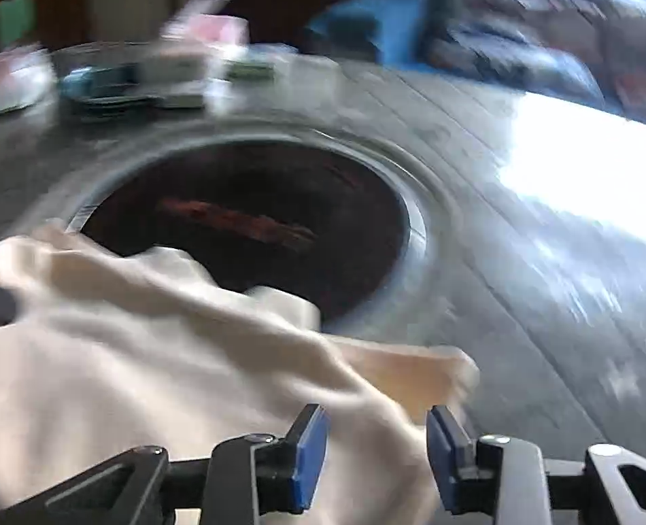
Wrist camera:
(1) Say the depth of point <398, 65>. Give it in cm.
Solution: 149.8 centimetres.
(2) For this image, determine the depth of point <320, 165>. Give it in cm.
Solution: 38.7 centimetres.
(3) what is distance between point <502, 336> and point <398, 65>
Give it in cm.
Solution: 142.3 centimetres.
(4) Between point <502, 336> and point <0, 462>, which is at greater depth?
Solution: Point <502, 336>.
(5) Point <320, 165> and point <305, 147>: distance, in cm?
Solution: 3.3 centimetres.
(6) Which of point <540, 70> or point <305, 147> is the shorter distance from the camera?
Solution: Point <305, 147>.
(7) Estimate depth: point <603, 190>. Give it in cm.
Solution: 36.5 centimetres.
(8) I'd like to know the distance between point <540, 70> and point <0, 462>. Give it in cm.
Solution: 171.2 centimetres.
